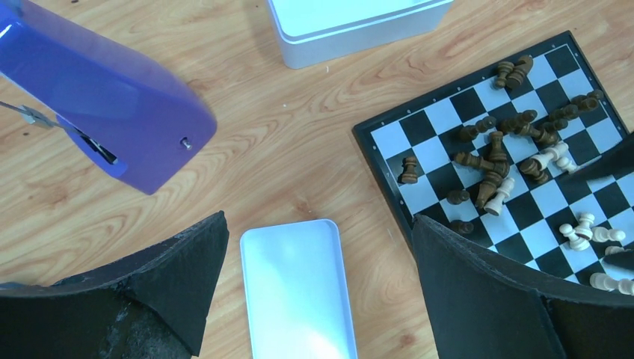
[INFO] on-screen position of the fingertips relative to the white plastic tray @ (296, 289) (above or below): above
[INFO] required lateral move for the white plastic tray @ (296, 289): left
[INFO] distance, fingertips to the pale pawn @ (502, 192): 25.6 centimeters
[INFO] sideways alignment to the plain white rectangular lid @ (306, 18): left 1.5 centimeters
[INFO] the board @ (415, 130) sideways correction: right 9.9 centimeters
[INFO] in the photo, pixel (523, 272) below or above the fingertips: below
